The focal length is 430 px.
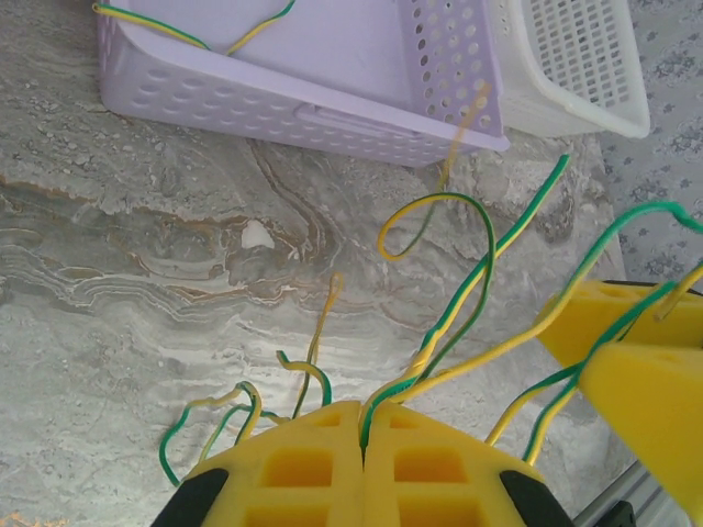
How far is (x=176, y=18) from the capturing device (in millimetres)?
247

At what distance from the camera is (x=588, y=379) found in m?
0.11

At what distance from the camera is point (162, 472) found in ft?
0.68

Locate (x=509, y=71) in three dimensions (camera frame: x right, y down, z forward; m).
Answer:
(0.111, -0.141, 0.313)

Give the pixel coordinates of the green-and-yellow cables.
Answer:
[468,280]

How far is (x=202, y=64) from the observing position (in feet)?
0.55

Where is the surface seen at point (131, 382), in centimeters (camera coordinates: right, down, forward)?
(-10.9, 5.7, 20.6)

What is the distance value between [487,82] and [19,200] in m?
0.29

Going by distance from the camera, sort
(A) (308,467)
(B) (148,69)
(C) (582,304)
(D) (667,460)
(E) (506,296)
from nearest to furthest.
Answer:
(A) (308,467) → (D) (667,460) → (C) (582,304) → (B) (148,69) → (E) (506,296)

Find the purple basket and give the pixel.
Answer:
(275, 99)

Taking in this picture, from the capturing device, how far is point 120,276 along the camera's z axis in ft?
0.69

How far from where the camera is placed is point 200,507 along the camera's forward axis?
5.5 centimetres

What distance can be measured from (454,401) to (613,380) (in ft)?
0.84

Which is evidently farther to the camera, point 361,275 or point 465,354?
point 465,354

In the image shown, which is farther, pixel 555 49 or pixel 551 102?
pixel 555 49

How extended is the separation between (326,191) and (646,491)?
56.8 centimetres

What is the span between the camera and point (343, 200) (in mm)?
309

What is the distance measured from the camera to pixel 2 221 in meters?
0.18

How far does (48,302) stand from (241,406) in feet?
0.35
